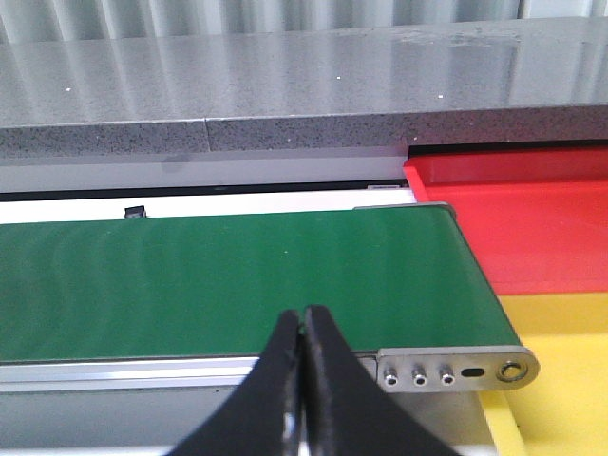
The gripper is lined up with the yellow tray near 556,417 once it moves 14.4 centimetres right and 13.4 centimetres down.
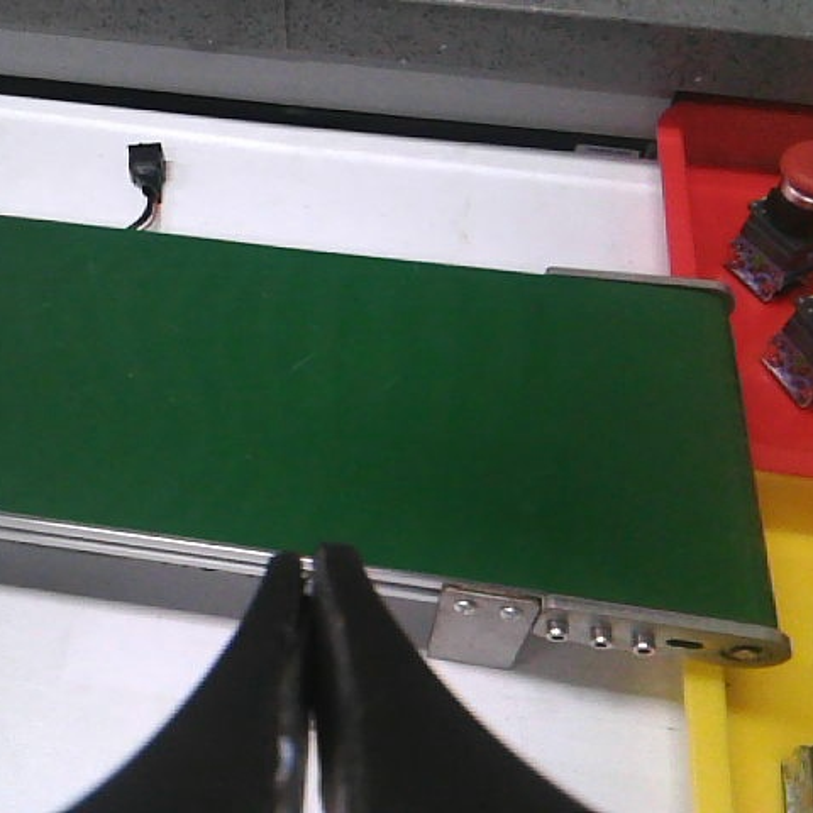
The gripper is lined up with the yellow tray near 751,715 once it moves 16.4 centimetres right and 15.8 centimetres down.
